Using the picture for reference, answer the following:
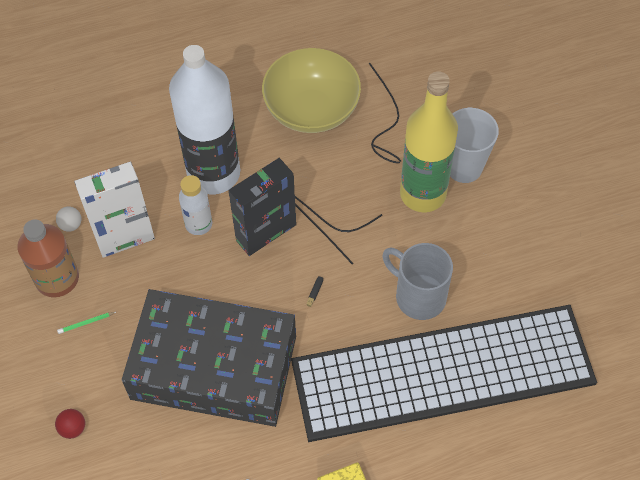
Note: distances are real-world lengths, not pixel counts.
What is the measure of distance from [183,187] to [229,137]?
10.6 centimetres

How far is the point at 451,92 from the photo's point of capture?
1.94 meters

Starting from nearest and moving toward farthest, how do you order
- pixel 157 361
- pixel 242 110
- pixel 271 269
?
pixel 157 361, pixel 271 269, pixel 242 110

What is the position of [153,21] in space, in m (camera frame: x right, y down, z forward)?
(-0.296, -0.388, 2.016)

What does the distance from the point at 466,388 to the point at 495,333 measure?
0.10m

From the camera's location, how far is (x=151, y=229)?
1.77 metres

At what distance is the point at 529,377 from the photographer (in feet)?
5.48

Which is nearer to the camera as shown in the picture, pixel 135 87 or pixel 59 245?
pixel 59 245

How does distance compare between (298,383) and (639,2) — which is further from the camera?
(639,2)

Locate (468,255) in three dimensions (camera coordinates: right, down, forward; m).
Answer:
(0.234, 0.024, 1.785)

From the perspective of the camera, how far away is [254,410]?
1606 millimetres

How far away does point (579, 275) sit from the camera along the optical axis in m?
1.77

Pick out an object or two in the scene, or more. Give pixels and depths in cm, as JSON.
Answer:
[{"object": "keyboard", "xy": [441, 372], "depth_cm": 167.2}]

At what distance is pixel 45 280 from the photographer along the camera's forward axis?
170.4cm

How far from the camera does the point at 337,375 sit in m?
1.67

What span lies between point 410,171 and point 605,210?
336mm

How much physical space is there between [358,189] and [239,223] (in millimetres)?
231

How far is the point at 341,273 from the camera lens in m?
1.77
